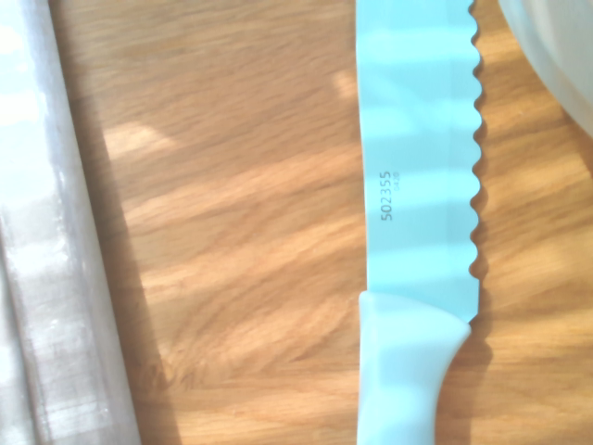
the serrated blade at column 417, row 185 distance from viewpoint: 16.7 centimetres.
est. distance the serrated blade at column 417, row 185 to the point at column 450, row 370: 5.5 centimetres.
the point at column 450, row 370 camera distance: 16.5 centimetres.
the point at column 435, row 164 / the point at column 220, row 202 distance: 6.5 centimetres.
